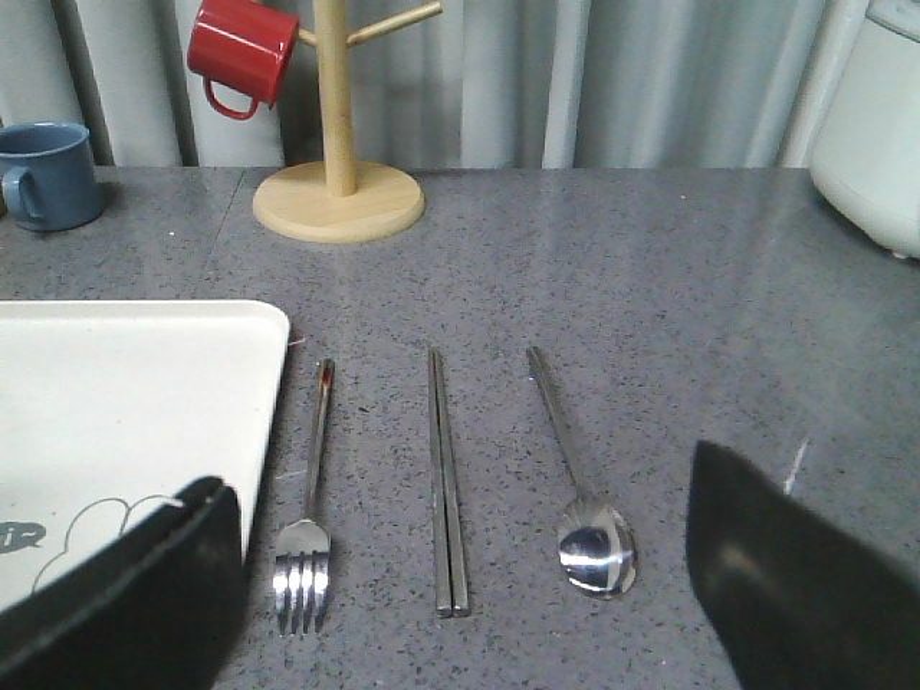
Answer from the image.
Question: How far ahead of your fingertips is the tray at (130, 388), counting only the way the gripper faces? A rough figure will do.
Answer: 281 millimetres

Question: Is the tray positioned to the left or right of the gripper in this frame?
Answer: Left

